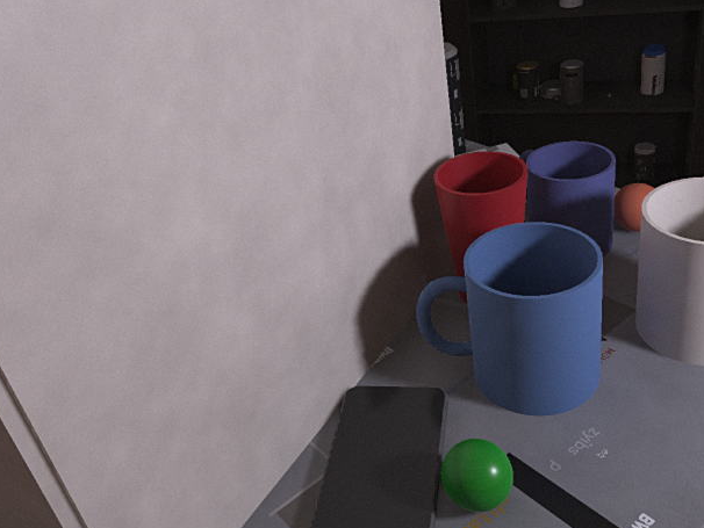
Give me the range from the camera to the mug at 529,332.
480 mm.
need distance the ball at 476,475 to the mug at 529,332
97 mm.
Which of the ball at 476,475 and the surface at 160,74 is at the greater distance from the camera?
The ball at 476,475.
Which is at a greater distance from the camera, the phone at 379,491 or the surface at 352,389?
The surface at 352,389.
the surface at 221,236 further from lens than the surface at 690,364
(yes/no)
No.
distance camera the surface at 514,305
472 mm.
distance camera the surface at 511,202
561 mm.
Find the depth of the surface at 703,86.
2113 mm.
